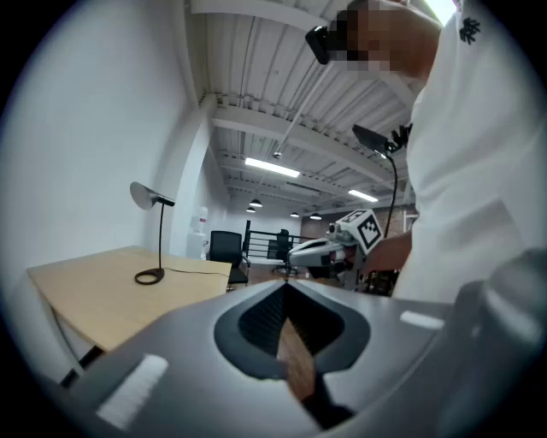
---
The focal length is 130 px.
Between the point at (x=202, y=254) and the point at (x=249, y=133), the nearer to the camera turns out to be the point at (x=202, y=254).
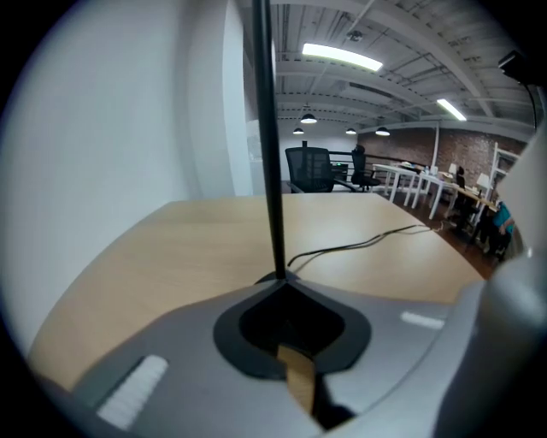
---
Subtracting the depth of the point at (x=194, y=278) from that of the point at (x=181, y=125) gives 0.36 m.
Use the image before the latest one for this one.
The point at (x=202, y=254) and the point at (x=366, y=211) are 2.20 m apart.
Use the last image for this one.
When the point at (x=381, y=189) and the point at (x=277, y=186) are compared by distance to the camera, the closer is the point at (x=277, y=186).
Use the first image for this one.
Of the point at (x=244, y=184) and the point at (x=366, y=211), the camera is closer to the point at (x=366, y=211).
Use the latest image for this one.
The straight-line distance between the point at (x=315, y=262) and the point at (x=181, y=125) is 0.87 m.
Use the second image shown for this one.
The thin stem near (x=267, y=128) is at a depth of 0.07 m.
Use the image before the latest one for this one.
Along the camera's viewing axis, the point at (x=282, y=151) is 2.73 m out.
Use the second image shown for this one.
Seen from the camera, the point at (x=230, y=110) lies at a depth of 0.65 m.
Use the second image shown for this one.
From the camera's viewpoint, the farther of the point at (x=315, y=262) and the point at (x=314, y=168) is the point at (x=314, y=168).
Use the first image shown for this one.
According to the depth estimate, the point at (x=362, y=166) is 2.16 m from the camera.
